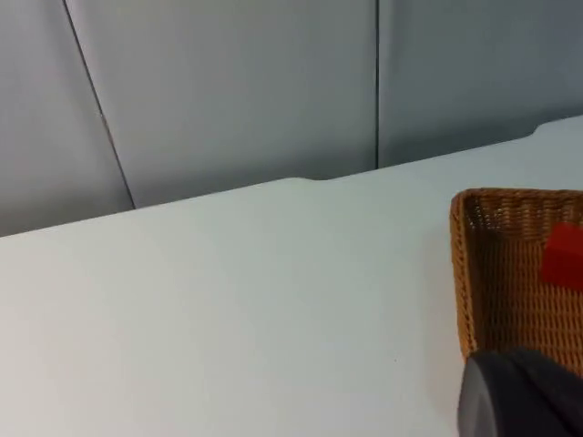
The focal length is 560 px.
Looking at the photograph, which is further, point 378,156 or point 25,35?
point 378,156

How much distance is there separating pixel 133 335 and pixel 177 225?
207 millimetres

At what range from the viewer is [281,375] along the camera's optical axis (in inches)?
22.14

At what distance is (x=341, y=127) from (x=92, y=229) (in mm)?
401

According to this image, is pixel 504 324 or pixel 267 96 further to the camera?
pixel 267 96

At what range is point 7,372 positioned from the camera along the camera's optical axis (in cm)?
59.9

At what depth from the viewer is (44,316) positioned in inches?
26.16

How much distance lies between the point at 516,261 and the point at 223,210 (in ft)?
1.309

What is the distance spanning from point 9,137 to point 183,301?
35.4 centimetres

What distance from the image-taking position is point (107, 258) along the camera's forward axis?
2.437 ft

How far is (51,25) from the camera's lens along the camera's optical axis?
0.700m

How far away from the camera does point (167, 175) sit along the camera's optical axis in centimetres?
85.9

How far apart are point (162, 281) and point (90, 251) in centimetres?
13.3

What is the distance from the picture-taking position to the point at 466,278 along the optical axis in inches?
22.07

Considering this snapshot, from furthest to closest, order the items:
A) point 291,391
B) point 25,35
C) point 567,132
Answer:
point 567,132 > point 25,35 > point 291,391

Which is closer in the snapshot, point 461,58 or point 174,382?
point 174,382

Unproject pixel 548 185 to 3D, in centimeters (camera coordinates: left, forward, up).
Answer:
(-35.5, 78.7, 6.1)

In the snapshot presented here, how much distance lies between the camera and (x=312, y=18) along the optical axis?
0.767m

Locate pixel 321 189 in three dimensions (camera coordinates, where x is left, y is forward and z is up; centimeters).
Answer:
(-3.9, 83.0, 5.8)

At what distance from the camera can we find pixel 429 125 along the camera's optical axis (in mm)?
904

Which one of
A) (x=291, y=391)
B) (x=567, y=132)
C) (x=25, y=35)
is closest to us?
(x=291, y=391)

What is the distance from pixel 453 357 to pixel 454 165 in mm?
377

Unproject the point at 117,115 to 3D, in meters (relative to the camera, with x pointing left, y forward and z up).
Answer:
(0.249, 0.786, 0.159)
